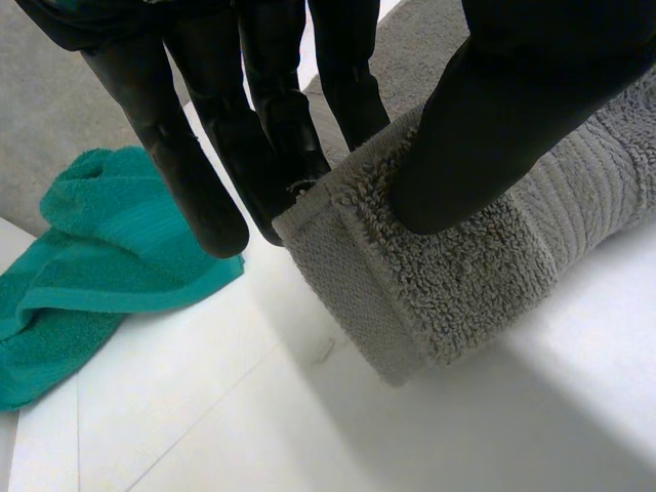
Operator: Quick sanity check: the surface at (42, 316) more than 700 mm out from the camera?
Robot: no
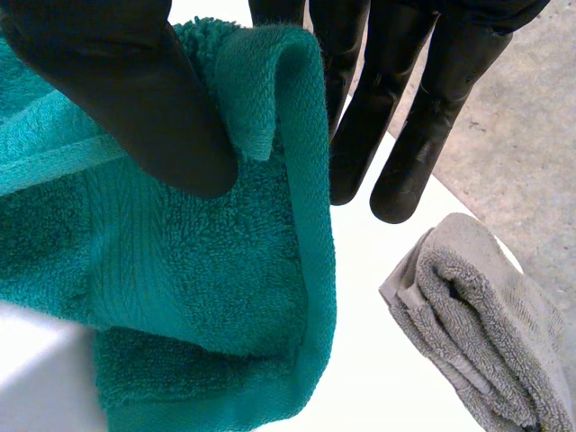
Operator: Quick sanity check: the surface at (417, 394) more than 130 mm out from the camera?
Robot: yes
